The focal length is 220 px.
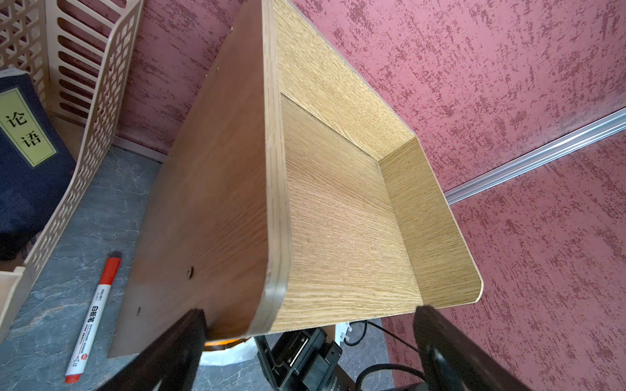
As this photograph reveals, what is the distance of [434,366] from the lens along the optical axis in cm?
8.3

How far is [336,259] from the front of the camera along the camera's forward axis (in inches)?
8.84

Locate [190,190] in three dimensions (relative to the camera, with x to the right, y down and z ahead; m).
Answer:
(-0.098, -0.002, 0.179)

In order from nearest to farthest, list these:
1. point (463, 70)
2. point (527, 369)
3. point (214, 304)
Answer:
point (214, 304)
point (463, 70)
point (527, 369)

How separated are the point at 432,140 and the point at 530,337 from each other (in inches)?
20.41

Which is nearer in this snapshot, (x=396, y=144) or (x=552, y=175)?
(x=396, y=144)

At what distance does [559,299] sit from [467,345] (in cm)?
74.0

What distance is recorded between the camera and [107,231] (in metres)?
0.361

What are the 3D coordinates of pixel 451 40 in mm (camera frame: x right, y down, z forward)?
(226, -230, 350)

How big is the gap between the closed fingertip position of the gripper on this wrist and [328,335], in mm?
193

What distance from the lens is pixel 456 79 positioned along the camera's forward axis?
1.341 ft

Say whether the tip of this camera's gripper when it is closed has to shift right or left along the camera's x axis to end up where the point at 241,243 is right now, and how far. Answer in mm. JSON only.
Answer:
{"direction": "left", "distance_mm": 30}

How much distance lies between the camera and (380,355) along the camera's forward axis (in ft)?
2.234

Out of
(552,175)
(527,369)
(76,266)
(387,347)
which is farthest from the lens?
(387,347)

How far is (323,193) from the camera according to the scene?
10.12 inches

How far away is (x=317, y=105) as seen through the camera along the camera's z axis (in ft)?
1.006

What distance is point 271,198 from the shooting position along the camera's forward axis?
0.088 meters

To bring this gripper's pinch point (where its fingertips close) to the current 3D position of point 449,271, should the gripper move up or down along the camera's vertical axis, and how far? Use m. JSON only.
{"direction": "down", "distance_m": 0.050}

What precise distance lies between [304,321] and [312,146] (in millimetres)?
188

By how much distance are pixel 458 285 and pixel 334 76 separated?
30.3 cm

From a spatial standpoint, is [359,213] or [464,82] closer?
[359,213]

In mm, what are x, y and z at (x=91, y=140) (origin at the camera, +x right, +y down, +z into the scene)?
(-290, -67, 290)

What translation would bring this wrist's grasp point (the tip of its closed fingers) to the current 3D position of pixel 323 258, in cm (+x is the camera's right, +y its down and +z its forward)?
(1.2, 0.8, 11.5)

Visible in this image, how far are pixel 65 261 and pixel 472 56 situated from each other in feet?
2.318

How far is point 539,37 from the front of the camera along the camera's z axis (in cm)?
35.8

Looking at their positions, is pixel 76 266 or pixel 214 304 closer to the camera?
pixel 214 304

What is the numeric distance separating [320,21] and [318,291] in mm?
337
